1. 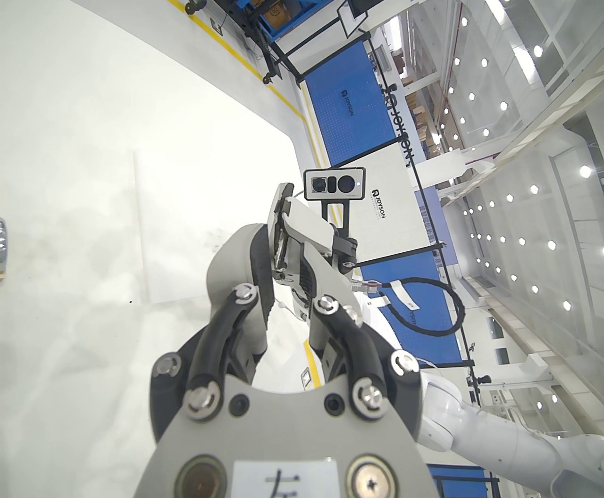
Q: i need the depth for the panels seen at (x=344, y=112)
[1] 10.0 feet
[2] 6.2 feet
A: 1
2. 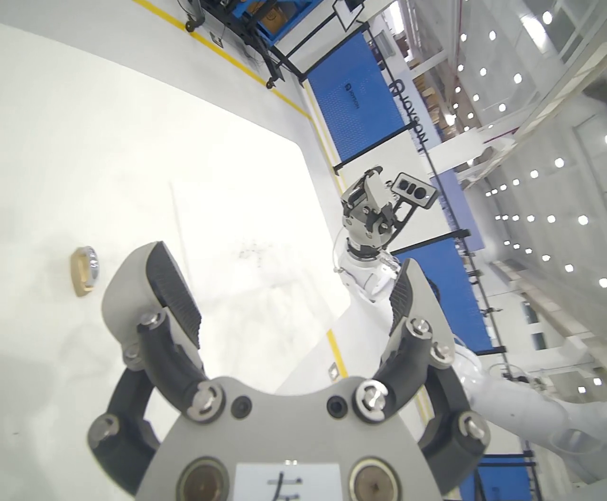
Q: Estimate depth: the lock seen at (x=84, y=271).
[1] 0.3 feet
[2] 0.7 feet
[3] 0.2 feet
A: 2
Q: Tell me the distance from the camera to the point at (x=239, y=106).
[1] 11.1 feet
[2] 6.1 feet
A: 2
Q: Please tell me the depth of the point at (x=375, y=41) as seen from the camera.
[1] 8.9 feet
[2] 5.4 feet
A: 1
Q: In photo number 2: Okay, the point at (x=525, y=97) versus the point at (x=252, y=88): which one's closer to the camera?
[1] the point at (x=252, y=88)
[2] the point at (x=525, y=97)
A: 1
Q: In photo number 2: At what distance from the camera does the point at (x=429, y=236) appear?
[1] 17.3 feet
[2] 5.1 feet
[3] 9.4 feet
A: 3
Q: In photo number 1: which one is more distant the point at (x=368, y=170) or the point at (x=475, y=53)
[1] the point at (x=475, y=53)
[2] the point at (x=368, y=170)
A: 1
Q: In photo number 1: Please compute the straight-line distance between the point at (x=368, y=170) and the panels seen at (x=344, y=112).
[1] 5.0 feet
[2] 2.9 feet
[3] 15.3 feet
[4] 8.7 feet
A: 2
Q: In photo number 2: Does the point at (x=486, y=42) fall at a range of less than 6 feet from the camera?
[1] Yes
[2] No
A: 2
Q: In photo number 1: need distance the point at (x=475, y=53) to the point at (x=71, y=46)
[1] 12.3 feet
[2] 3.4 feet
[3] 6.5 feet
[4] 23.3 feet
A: 4
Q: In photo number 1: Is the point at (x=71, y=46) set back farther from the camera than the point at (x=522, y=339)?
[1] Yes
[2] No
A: 2
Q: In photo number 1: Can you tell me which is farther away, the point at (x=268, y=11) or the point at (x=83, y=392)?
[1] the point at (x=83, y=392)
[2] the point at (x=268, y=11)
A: 2
